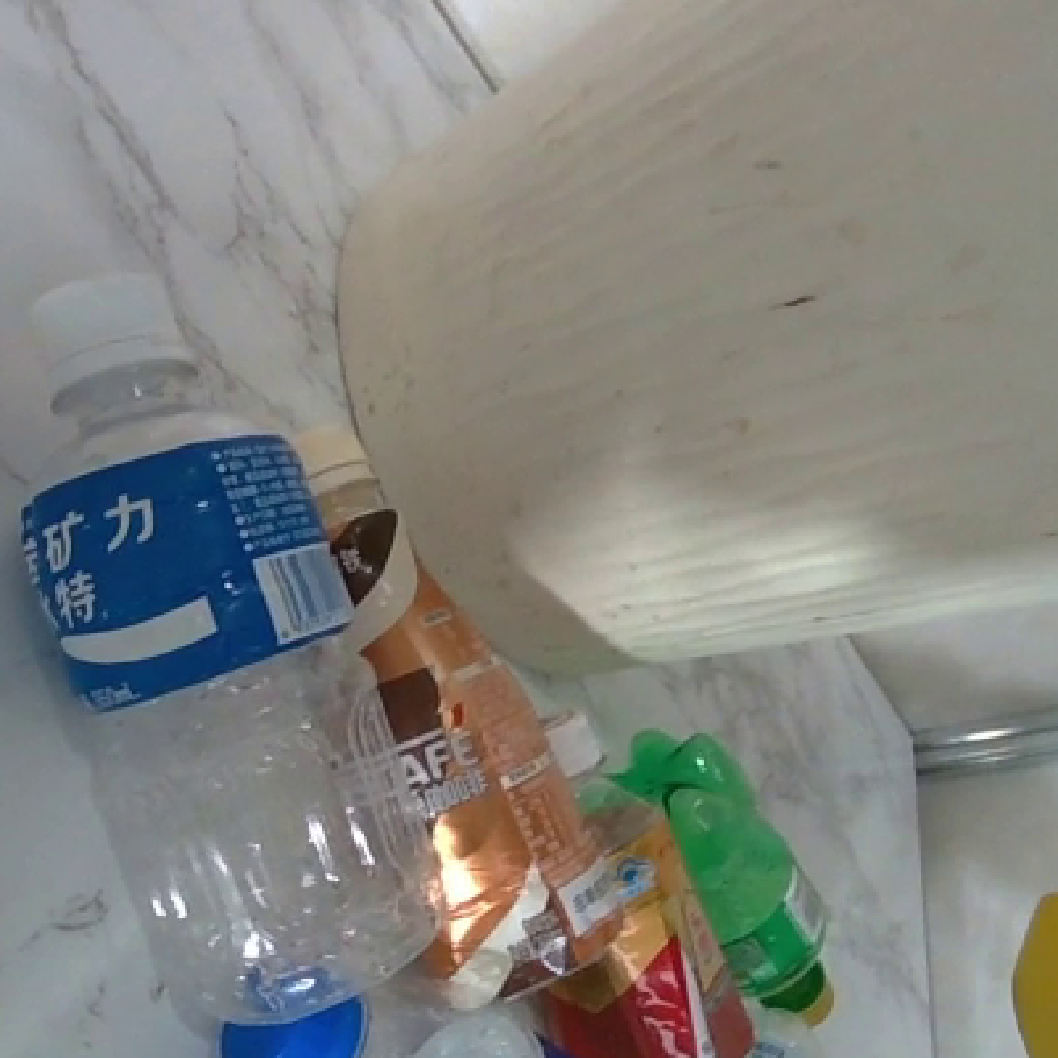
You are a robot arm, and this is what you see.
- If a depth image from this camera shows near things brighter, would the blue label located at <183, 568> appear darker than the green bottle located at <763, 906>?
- No
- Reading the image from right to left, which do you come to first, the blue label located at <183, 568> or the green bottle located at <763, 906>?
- The green bottle
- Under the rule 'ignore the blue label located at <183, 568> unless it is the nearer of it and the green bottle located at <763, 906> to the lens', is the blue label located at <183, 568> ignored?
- No
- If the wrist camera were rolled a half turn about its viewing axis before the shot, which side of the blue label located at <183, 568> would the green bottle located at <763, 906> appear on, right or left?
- Left
